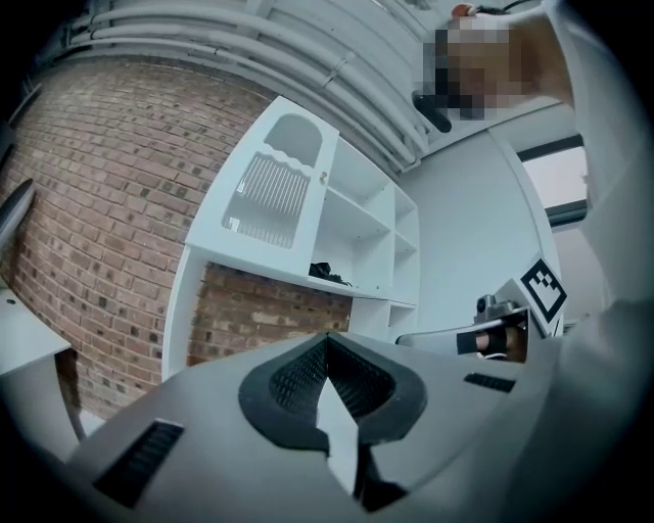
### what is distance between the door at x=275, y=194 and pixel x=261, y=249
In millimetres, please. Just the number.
163

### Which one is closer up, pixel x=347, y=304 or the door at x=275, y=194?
door at x=275, y=194

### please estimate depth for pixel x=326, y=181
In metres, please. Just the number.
0.485

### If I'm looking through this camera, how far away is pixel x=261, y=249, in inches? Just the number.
13.7

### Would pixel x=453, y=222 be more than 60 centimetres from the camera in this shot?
Yes.

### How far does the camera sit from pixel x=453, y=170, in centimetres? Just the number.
105.3

